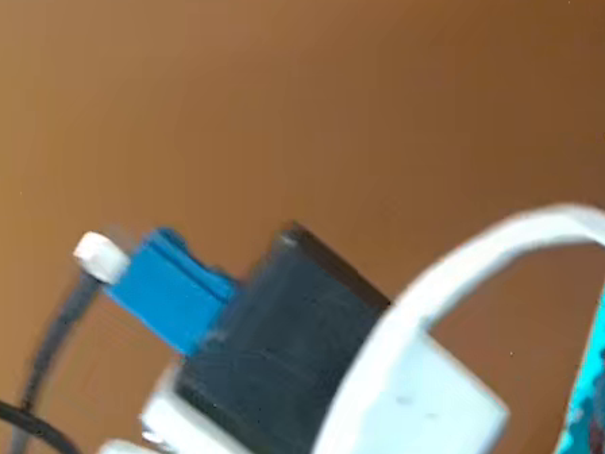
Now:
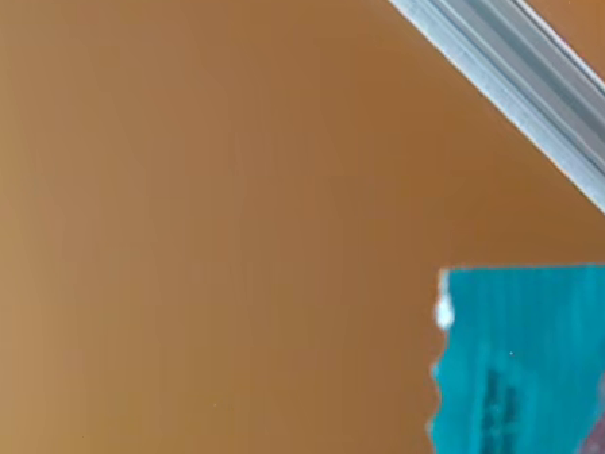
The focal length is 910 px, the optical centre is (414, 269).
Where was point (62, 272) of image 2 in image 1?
out of view
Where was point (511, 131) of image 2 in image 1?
out of view
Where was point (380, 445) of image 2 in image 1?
[292, 11]
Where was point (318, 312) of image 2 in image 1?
out of view
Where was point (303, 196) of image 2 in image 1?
out of view
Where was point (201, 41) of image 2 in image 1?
out of view
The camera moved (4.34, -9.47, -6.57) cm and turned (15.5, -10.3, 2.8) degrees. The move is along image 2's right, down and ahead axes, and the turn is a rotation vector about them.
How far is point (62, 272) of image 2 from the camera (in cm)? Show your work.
Same point in image 1: out of view, so can't triangulate
Estimated depth: about 51.8 cm
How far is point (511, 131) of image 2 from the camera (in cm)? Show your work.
Same point in image 1: out of view, so can't triangulate
Estimated depth: about 59.6 cm
